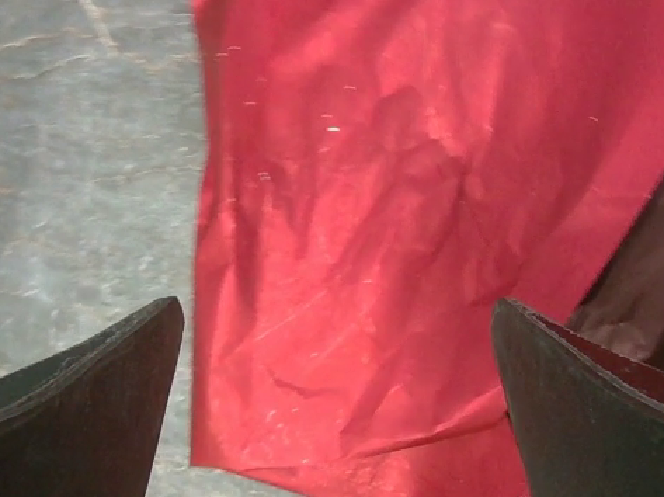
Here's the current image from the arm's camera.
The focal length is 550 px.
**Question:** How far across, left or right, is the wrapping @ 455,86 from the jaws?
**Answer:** Right by 52 mm

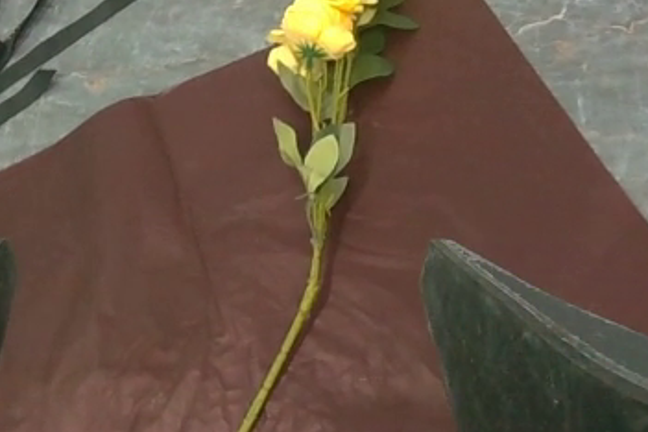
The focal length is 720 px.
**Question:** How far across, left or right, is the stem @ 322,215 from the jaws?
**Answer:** Right by 69 mm

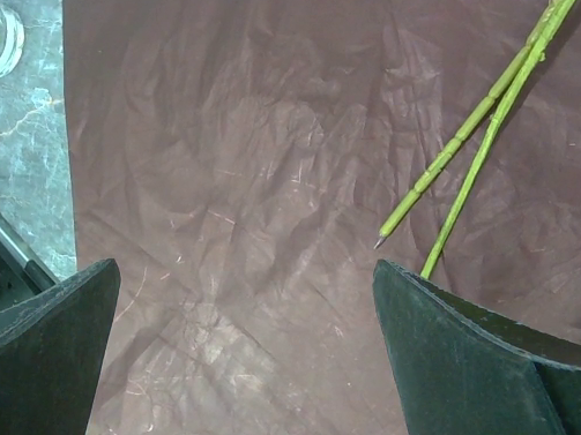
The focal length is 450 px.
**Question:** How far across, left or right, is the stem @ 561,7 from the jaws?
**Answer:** Right by 143 mm

